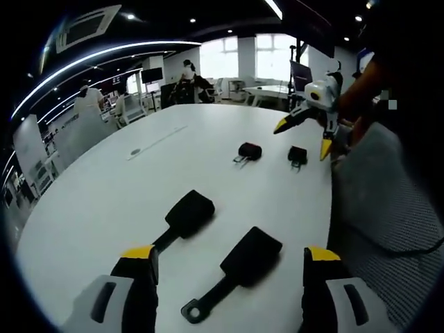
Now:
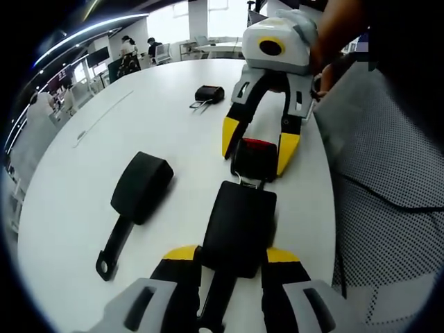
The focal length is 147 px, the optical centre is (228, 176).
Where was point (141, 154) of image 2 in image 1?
[194, 192]
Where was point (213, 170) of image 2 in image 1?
[242, 214]
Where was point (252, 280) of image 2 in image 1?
[250, 291]
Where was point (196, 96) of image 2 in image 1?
[239, 151]
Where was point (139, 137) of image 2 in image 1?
[191, 175]
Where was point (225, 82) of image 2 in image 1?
[264, 138]
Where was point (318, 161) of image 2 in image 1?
[323, 218]
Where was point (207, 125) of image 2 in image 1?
[245, 179]
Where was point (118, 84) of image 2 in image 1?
[171, 114]
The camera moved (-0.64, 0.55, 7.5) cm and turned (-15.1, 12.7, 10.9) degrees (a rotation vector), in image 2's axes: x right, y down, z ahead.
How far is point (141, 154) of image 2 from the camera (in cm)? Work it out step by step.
In image 1: (194, 192)
Lens distortion: too large to triangulate
Depth ≈ 14.7 cm
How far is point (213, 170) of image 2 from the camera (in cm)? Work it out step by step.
In image 1: (242, 214)
Lens distortion: small
Corrected for the turn = (242, 214) rotated by (15.1, -12.7, -10.9) degrees = (212, 174)
Shift in y = 174 − 170 = 4 px, too small to triangulate
Depth ≈ 17.3 cm
